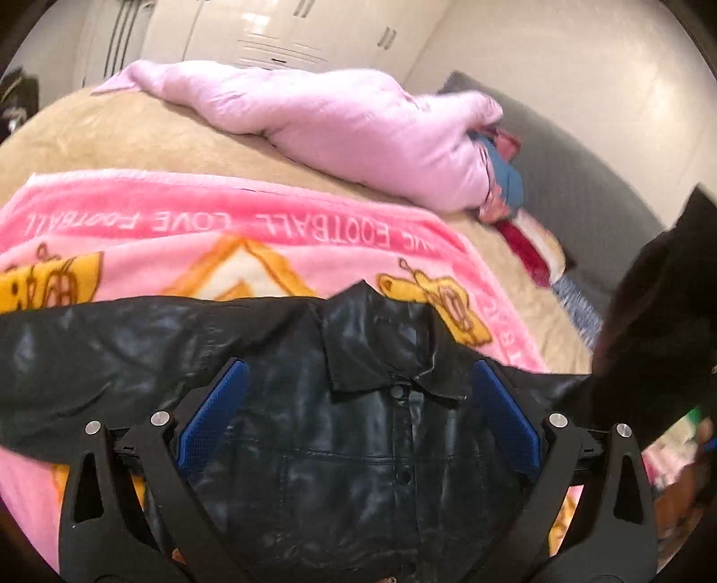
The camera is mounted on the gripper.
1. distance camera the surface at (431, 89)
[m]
~1.865 m
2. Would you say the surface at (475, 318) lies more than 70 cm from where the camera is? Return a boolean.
false
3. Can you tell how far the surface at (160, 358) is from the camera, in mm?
~193 mm
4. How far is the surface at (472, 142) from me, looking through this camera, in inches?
~31.2 in
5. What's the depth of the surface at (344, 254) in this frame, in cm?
~43.3 cm
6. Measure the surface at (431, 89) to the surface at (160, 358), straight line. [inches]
~100.1 in
